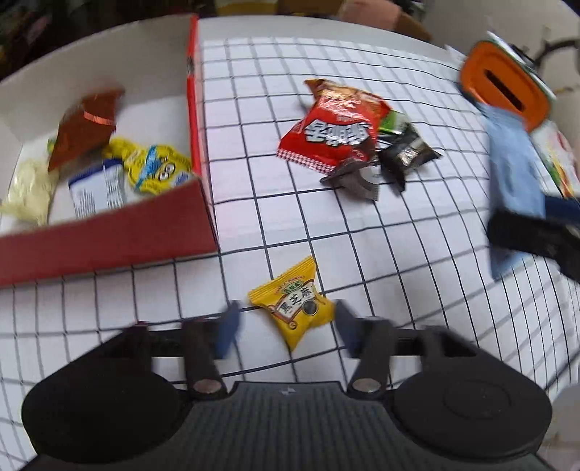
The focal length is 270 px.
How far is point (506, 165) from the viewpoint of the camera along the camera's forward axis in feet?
0.291

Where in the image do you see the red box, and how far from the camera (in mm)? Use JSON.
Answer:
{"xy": [109, 240], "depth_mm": 140}

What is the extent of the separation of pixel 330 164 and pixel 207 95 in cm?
17.2

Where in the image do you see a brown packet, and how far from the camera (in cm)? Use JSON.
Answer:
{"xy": [85, 126], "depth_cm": 18.6}

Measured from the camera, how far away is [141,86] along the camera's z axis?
0.785ft

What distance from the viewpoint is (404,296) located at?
8.89 inches

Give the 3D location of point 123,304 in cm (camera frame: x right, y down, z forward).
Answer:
(-13.2, 5.1, 18.6)

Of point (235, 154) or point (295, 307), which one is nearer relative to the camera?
point (295, 307)

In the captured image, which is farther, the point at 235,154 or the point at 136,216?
the point at 235,154

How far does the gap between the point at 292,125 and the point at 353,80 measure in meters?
0.151

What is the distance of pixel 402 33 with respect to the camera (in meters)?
0.543

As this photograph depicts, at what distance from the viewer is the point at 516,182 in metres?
0.090

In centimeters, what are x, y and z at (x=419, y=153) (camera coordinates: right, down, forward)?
(14.1, -9.3, 25.4)

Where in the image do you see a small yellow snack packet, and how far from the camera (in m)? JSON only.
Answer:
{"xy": [291, 308], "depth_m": 0.200}

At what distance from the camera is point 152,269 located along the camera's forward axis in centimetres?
20.1

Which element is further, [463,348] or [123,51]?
[123,51]

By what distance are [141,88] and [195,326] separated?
28.6 cm

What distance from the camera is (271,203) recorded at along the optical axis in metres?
0.240

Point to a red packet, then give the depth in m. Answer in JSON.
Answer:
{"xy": [333, 131], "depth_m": 0.245}

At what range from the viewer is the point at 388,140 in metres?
0.283

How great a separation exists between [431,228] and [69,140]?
1.245 ft
